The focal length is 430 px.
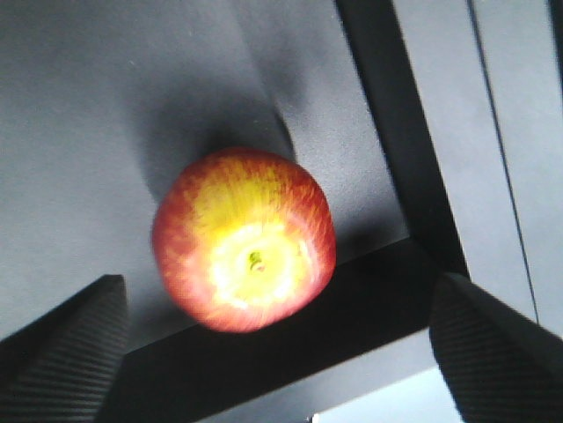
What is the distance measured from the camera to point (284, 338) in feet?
0.700

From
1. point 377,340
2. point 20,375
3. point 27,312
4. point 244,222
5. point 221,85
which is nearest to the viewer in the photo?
point 20,375

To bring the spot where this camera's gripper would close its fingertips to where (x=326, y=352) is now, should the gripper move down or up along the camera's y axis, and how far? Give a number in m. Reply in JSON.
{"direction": "down", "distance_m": 0.039}

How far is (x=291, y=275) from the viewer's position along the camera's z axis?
164 millimetres

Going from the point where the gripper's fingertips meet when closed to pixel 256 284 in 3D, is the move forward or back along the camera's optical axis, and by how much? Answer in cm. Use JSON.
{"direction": "forward", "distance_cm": 4.1}

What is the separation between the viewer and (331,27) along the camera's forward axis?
0.672 ft

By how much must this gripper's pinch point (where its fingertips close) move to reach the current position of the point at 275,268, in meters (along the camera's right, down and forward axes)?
(-0.002, -0.004, 0.040)

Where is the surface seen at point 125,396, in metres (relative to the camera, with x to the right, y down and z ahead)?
(-0.078, 0.099, 0.220)

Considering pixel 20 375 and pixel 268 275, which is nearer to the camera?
pixel 20 375

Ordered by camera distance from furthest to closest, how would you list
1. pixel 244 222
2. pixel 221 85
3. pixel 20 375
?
pixel 221 85 > pixel 244 222 > pixel 20 375

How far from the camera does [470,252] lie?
175mm

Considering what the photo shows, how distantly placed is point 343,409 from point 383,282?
136 mm

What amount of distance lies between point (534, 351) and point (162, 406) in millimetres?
173

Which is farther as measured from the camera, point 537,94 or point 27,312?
point 27,312

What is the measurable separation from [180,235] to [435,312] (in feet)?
0.289

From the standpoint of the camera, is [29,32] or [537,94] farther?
[29,32]

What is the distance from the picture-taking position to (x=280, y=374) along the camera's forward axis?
194mm

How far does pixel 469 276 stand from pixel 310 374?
3.08 inches

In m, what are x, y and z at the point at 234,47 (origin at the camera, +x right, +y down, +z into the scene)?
(-0.022, -0.070, 0.205)

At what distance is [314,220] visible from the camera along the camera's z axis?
6.48 inches

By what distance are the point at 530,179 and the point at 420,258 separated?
0.268 feet

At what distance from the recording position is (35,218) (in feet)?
0.753

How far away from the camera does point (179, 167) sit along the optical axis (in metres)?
0.224

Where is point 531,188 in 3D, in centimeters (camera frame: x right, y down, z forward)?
(9.4, -0.3, 16.4)

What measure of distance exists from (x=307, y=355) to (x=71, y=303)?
0.411 feet

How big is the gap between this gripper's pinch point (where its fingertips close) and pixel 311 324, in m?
0.101

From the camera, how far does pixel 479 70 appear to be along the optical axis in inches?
5.86
